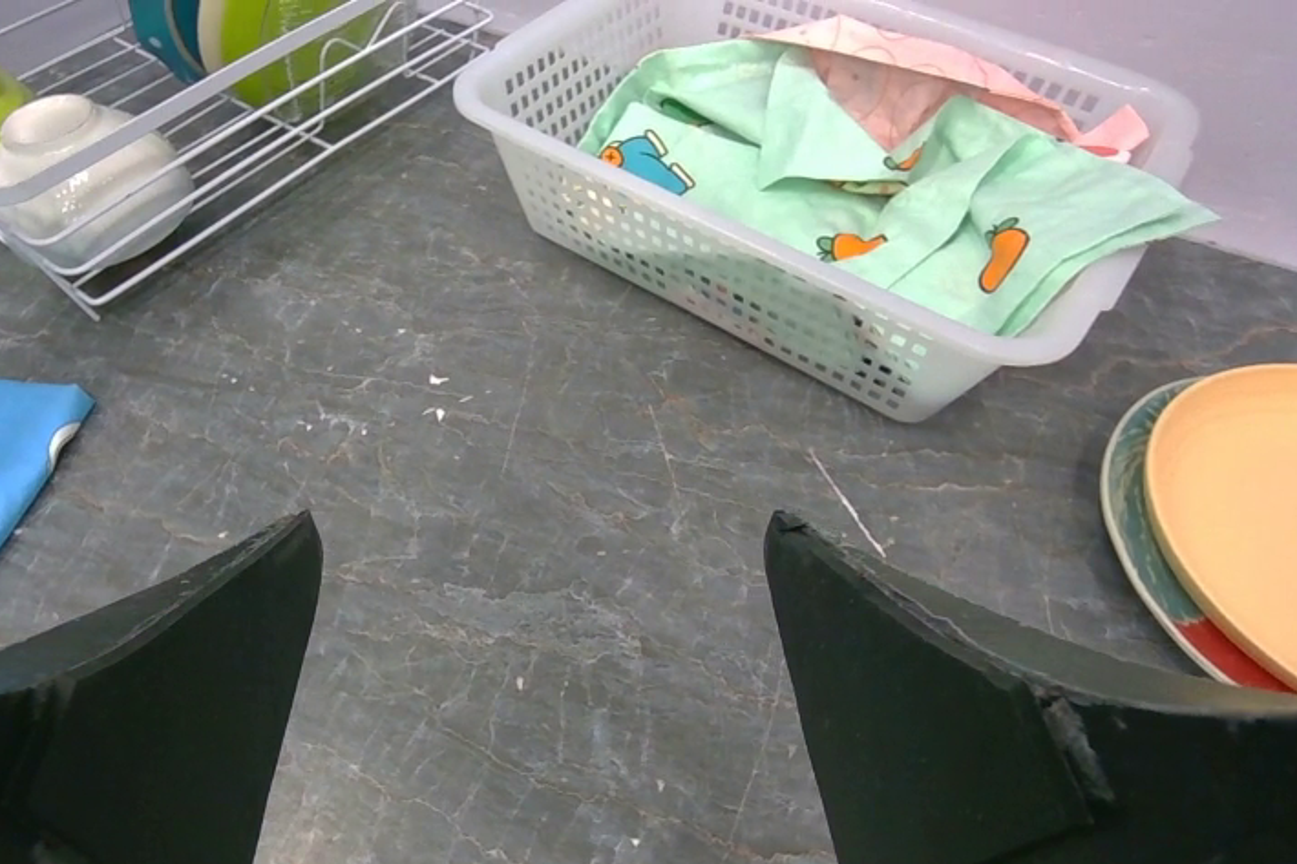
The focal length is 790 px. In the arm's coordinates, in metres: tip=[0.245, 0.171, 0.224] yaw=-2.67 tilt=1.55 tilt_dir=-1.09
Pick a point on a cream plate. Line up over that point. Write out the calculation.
Cream plate: pixel (1239, 437)
Spot straight below the gripper: (554, 806)
Error right in the image ≈ 0.346 m
Error up in the image ≈ 0.167 m
Image right, in the arm's axes = (cos(yaw), sin(yaw)) = (cos(-2.67), sin(-2.67)) = (-0.891, -0.454)
Image up, in the arm's axes = (-sin(yaw), cos(yaw)) = (0.454, -0.891)
Move = error right · image right + error up · image up = 0.346 · (-0.891, -0.454) + 0.167 · (0.454, -0.891) = (-0.232, -0.306) m
New position = tip + move = (0.245, 0.171) + (-0.232, -0.306) = (0.013, -0.135) m
Length of the move = √((-0.232)² + (-0.306)²) = 0.384 m
Lined up before moving (within 0.02 m)? 0.384 ≥ 0.02, so no
